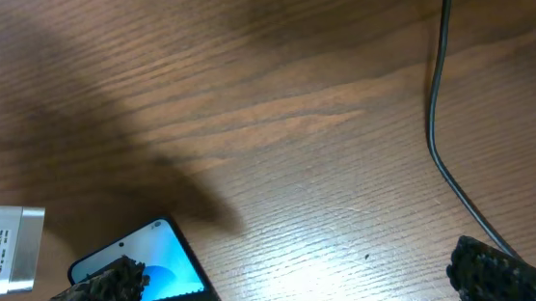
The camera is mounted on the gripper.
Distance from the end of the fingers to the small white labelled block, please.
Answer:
147 millimetres
